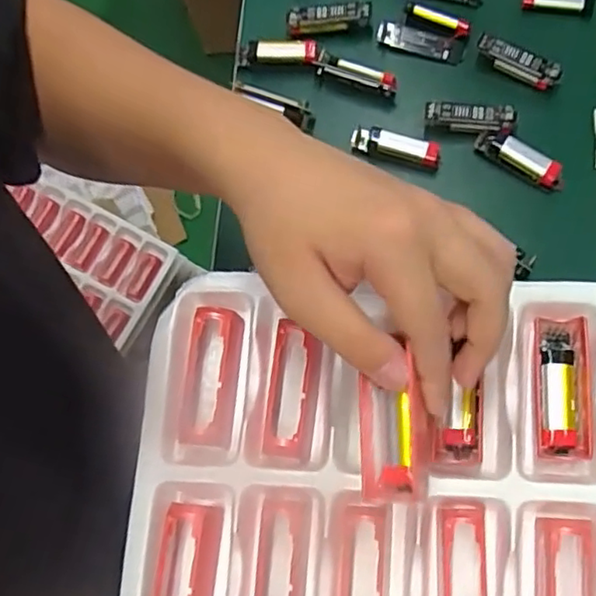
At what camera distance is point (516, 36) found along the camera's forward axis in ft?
1.665

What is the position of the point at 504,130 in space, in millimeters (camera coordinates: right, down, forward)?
(157, -124, 470)

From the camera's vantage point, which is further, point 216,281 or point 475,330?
point 216,281

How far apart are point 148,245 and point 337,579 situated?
0.876m

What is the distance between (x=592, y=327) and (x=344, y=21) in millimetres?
336

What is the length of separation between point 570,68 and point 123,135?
0.343 m

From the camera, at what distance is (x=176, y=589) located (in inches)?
12.00

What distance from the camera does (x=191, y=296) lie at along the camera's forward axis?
0.364 meters

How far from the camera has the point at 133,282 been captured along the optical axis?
109.7cm

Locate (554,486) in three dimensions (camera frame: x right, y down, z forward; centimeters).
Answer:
(13.5, 9.9, 29.6)

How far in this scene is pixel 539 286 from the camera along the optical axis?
33.6 centimetres

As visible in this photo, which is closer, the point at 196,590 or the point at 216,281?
the point at 196,590

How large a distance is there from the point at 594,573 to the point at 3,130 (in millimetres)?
377

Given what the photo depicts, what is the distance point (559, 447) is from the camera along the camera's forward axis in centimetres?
30.4

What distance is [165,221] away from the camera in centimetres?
139.3

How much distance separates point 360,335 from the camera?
26.8 cm

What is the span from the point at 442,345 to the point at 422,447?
0.188 feet

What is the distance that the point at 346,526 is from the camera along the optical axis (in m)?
0.308

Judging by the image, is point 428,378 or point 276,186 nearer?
point 428,378

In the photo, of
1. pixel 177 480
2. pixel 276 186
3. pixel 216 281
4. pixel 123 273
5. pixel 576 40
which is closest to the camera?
pixel 276 186

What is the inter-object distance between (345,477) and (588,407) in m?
0.135

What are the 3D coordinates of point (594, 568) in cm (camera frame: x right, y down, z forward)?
(15.2, 13.8, 28.1)

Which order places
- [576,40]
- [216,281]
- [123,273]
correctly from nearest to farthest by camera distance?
[216,281] → [576,40] → [123,273]
